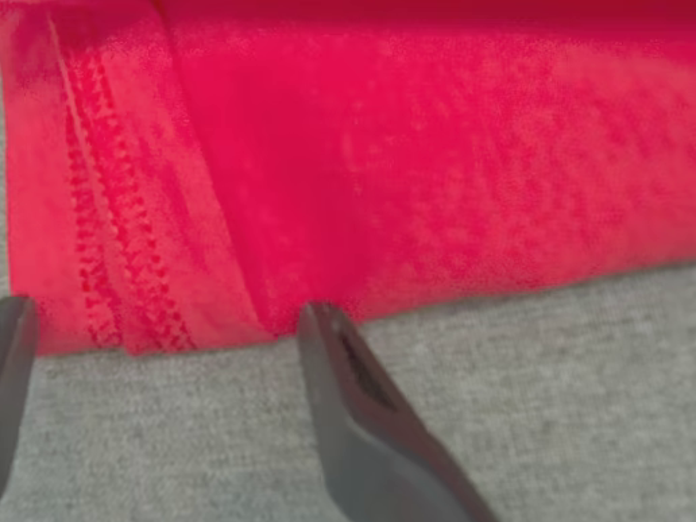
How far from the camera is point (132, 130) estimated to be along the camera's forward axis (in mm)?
106

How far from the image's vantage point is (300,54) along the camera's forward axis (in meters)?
0.111

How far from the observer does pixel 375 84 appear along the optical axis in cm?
11.1

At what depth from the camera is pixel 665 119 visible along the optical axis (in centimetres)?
11.1

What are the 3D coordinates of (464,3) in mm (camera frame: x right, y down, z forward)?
(17, -39, 111)

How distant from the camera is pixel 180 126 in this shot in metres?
0.107

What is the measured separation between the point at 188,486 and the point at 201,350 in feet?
0.074

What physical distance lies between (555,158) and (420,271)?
0.025 m

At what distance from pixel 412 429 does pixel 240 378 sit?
3.2cm

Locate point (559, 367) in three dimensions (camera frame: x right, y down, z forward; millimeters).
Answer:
(30, 16, 110)

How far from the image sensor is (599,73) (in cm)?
11.2

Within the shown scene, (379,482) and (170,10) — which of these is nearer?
(379,482)

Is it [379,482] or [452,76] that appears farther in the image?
[452,76]

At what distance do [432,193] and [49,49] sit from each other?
0.225ft

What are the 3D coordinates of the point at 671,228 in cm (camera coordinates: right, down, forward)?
(4.4, -0.4, 11.0)

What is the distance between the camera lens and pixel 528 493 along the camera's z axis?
10.8cm

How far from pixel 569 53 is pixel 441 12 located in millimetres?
20

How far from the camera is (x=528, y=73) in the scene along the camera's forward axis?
0.112 meters

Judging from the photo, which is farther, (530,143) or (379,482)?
(530,143)

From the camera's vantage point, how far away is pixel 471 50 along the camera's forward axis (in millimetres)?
112

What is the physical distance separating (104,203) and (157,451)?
0.139 feet
